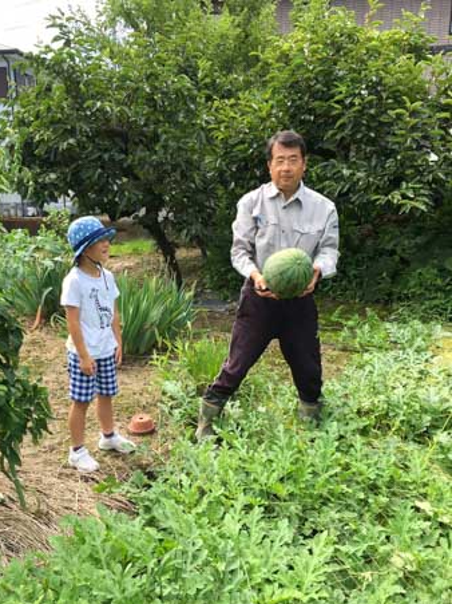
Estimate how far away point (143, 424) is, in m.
3.826
